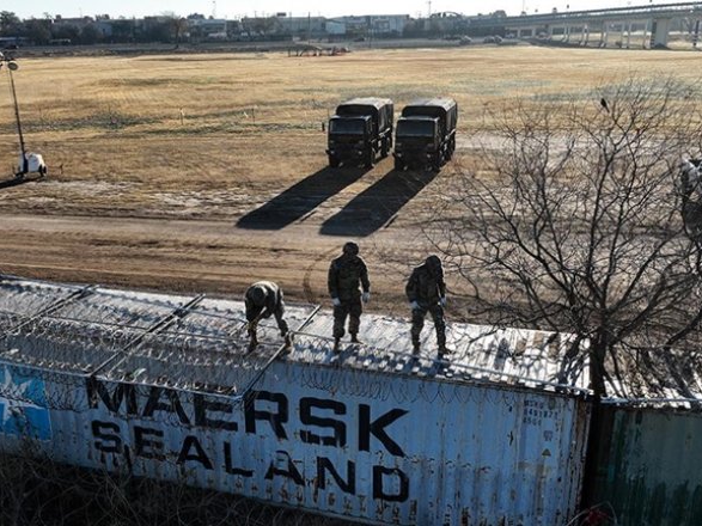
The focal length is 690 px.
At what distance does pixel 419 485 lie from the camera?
28.6ft

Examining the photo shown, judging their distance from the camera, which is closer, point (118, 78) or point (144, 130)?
point (144, 130)

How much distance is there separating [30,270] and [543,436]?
1517 centimetres

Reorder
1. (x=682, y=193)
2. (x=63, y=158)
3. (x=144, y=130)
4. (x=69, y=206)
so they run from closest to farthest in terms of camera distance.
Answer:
(x=682, y=193) → (x=69, y=206) → (x=63, y=158) → (x=144, y=130)

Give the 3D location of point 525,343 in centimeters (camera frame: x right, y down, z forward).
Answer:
(237, 110, 951)

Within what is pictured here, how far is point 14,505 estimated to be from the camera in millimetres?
9138

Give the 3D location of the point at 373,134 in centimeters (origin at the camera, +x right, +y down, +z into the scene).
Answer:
(98, -561, 3015)

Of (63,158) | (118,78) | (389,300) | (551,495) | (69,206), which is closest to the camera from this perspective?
(551,495)

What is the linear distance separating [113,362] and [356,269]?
3.53 meters

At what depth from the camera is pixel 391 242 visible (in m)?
20.1

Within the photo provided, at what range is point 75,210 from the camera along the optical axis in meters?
23.9

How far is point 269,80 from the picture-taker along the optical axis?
228 feet

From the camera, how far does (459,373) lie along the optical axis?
837 centimetres

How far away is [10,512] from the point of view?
30.2 feet

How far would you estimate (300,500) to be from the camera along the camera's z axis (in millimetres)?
9211

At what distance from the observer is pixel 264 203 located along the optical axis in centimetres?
2438

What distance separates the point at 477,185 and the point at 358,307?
1629 centimetres

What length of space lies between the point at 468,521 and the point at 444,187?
18322 millimetres

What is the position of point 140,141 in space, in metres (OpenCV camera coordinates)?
(-11.33, -6.54, 36.48)

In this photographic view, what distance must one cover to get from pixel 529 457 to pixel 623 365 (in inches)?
75.3

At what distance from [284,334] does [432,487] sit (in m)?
2.70

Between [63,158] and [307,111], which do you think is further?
[307,111]

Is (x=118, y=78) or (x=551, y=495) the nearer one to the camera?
(x=551, y=495)
